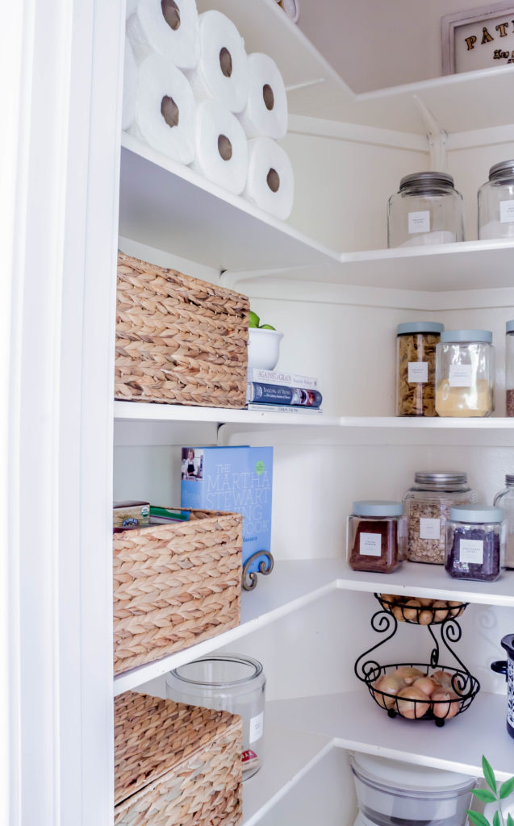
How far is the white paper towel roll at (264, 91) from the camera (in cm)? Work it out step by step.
Edges: (263, 53), (254, 137)
Physical size: about 15.6 cm
Apparent size = sqrt((263 - 254)^2 + (137 - 53)^2) = 84 px
Focal length: about 680 px
Depth = focal length * physical size / apparent size = 680 * 15.6 / 84 = 126.3 cm
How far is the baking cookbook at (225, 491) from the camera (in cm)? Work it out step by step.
Edges: (243, 446), (243, 566)
Physical size: about 24.0 cm
Apparent size = 566 - 446 = 120 px
Depth = focal length * physical size / apparent size = 680 * 24.0 / 120 = 136.0 cm
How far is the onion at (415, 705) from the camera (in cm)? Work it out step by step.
Edges: (412, 685), (412, 720)
Physical size: about 8.0 cm
Apparent size = 720 - 685 = 35 px
Depth = focal length * physical size / apparent size = 680 * 8.0 / 35 = 155.4 cm
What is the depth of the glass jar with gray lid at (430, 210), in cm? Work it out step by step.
Edges: (387, 210), (463, 210)
Physical size: about 17.5 cm
Apparent size = 463 - 387 = 76 px
Depth = focal length * physical size / apparent size = 680 * 17.5 / 76 = 156.6 cm
